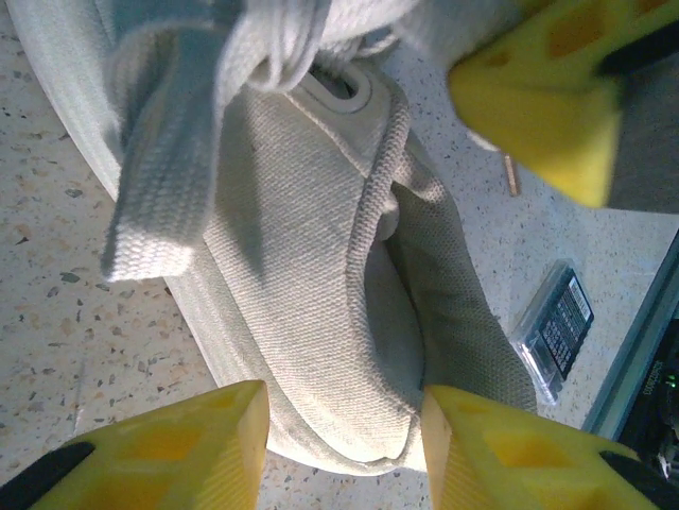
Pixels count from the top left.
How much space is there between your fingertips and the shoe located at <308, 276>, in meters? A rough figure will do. 0.03 meters
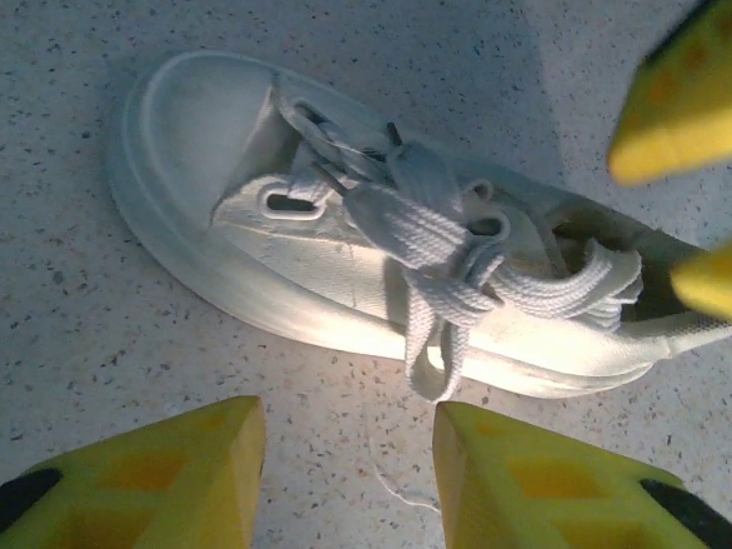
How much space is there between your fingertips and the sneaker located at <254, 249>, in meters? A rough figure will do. 0.09 meters
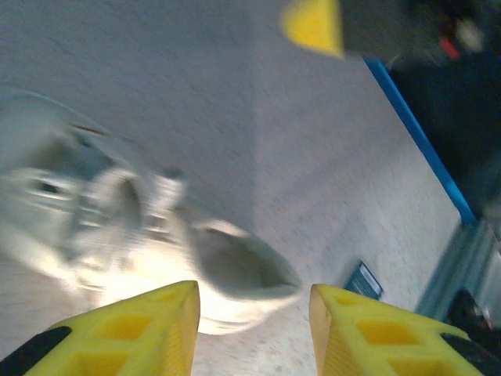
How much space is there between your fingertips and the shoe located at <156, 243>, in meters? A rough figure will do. 0.10 meters
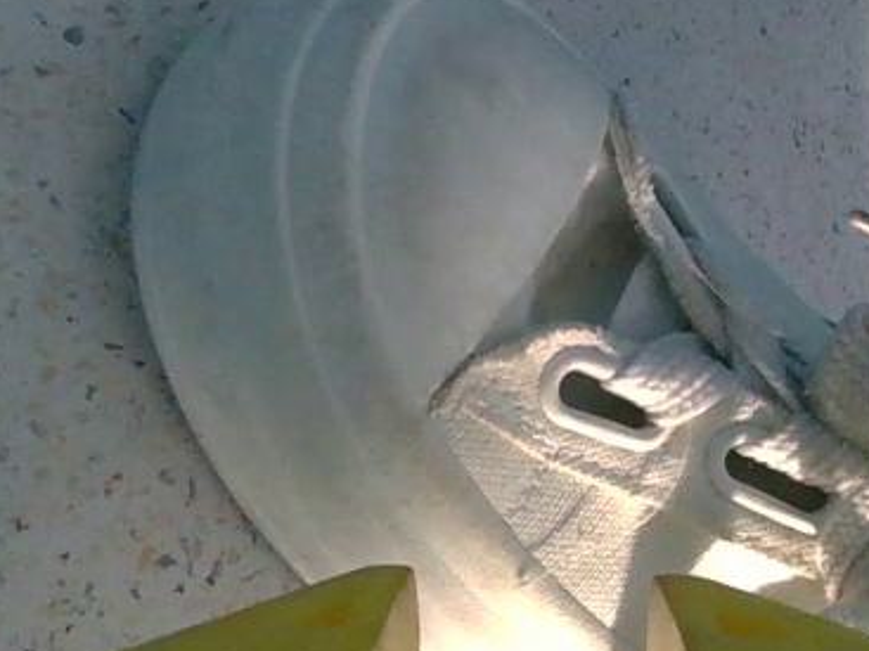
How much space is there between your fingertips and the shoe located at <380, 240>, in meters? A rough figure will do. 0.05 meters
